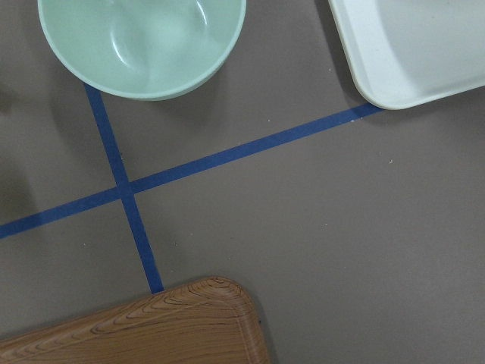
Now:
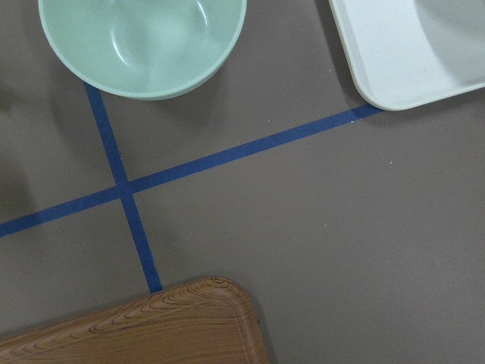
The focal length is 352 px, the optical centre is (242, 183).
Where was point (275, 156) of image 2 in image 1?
[275, 156]
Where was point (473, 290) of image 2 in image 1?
[473, 289]
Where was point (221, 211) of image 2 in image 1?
[222, 211]
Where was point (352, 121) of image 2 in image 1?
[352, 120]
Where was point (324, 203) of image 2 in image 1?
[325, 202]
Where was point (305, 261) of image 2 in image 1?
[306, 260]
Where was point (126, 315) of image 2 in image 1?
[127, 316]
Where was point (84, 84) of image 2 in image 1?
[84, 85]
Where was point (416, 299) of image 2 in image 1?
[417, 297]
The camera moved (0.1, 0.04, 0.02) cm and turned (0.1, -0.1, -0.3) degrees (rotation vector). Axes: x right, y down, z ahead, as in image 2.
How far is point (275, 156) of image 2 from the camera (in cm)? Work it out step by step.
In image 1: (275, 156)
Lens distortion: small
Without the rotation = (275, 156) rotated by (-0.1, 0.1, 0.3) degrees = (276, 157)
Shift in x = 276 - 275 = 1 px, too small to triangulate
Estimated depth ~ 28.3 cm
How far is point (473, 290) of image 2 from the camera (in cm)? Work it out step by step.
In image 1: (473, 289)
Lens distortion: small
Without the rotation = (473, 289) rotated by (-0.1, 0.1, 0.3) degrees = (473, 291)
Shift in y = 291 - 290 = 1 px, too small to triangulate
Estimated depth ~ 28.3 cm
